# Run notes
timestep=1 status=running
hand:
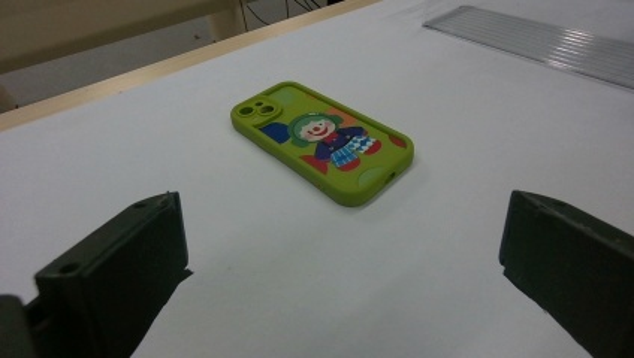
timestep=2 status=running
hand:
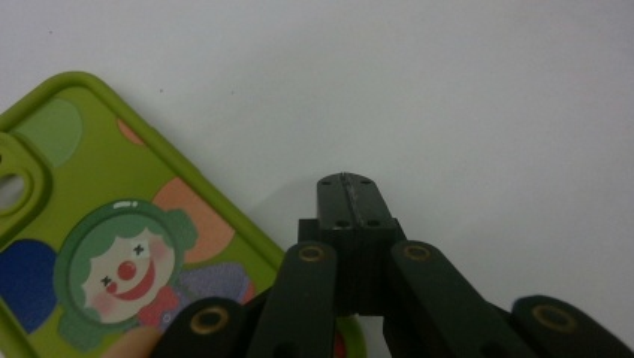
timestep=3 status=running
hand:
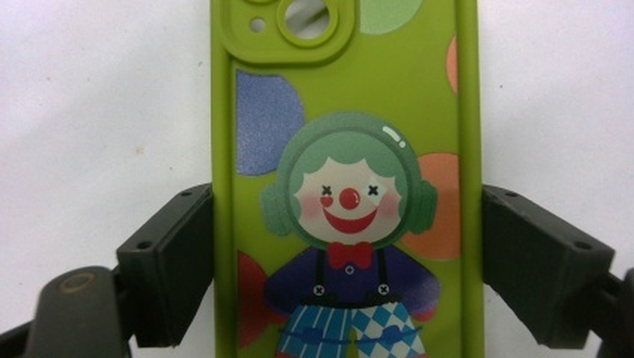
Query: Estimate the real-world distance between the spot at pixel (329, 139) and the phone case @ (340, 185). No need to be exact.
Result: 0.01 m
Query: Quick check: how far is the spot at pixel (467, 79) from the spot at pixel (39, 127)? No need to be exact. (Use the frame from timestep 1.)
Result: 0.42 m
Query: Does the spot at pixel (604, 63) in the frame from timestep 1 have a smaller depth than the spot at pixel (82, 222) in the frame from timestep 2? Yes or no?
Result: No
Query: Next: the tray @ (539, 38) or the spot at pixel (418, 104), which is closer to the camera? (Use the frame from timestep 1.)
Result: The spot at pixel (418, 104)
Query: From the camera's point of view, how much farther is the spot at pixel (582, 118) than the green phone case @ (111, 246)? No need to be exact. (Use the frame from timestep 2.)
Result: 0.02 m
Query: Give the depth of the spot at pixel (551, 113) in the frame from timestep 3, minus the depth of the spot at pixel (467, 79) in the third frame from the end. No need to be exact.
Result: -0.22 m
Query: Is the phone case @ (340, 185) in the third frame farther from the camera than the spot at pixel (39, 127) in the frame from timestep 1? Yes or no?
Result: No
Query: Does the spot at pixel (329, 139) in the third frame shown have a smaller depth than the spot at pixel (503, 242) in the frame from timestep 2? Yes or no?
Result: Yes
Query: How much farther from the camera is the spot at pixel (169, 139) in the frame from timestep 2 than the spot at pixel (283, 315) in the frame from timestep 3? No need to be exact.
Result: 0.04 m
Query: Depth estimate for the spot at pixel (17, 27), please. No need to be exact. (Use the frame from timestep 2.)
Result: 0.15 m
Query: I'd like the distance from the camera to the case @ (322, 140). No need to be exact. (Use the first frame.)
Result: 0.25 m
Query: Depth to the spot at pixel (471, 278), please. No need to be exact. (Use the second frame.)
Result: 0.11 m
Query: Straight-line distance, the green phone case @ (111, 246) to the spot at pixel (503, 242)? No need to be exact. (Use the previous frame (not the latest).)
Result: 0.13 m
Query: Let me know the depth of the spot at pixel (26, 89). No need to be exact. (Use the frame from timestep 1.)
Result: 1.34 m
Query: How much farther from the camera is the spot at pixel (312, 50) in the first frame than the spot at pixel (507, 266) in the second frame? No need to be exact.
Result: 0.28 m
